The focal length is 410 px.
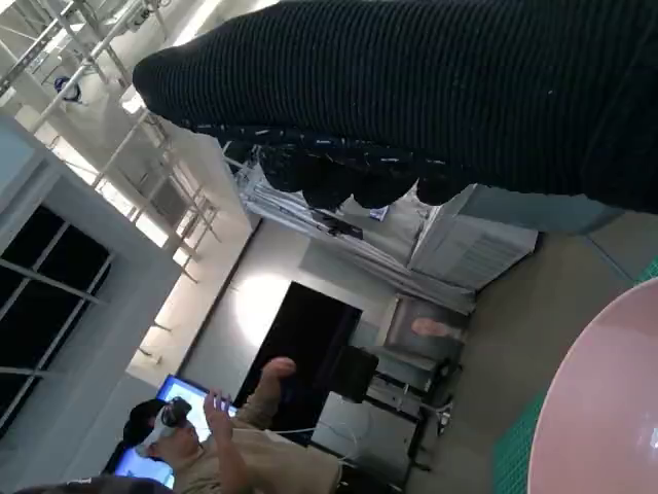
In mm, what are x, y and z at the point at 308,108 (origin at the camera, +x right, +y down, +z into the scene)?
(-4, -26, 79)

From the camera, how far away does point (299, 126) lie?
0.265ft

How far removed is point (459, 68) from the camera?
6.8 centimetres

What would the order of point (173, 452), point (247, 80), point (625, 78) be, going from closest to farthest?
point (625, 78) → point (247, 80) → point (173, 452)

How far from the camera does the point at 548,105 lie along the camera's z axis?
64 millimetres

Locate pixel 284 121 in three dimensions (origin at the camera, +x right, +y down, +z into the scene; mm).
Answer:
(-9, -24, 82)

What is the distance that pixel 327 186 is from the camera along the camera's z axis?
126mm

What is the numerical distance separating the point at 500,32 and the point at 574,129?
0.019 m

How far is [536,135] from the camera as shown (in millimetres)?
66

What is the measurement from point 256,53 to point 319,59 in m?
0.013

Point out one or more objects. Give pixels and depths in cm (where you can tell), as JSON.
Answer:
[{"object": "person", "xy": [221, 444]}, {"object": "glove", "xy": [432, 103], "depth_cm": 7.1}]

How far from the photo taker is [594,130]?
0.062m

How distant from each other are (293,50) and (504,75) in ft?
0.124

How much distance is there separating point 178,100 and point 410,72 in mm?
48

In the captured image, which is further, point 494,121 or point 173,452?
point 173,452

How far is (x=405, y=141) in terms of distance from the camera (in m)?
0.075

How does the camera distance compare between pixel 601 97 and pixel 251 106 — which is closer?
pixel 601 97

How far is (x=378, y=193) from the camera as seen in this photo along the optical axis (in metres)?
0.132
